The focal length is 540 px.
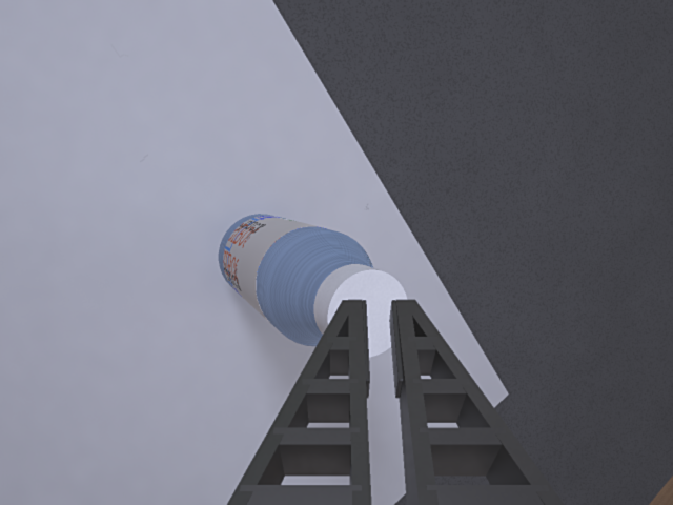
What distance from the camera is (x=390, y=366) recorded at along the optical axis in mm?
358

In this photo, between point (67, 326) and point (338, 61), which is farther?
point (338, 61)

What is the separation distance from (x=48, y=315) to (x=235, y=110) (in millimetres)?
143

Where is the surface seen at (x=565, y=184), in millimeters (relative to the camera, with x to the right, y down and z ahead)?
(166, -49, 395)

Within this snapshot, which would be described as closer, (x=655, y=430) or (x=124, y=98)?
(x=124, y=98)

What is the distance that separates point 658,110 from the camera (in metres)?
0.421

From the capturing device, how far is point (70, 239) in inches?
10.85

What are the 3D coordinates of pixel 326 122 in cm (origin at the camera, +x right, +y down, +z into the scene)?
(-0.6, -7.6, 31.9)

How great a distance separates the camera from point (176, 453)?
311 millimetres

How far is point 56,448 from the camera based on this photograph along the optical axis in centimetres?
28.6

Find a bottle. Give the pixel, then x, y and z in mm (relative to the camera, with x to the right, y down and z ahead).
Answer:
(305, 277), at (-11, 9, 199)

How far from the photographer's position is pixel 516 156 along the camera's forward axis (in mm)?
375

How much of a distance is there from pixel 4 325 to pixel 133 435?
88mm

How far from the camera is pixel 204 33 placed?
28.7 cm

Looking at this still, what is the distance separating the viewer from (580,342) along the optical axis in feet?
1.384

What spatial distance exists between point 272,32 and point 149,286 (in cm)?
15.5

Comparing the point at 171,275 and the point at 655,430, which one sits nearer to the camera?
the point at 171,275

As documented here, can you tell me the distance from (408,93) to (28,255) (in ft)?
0.758
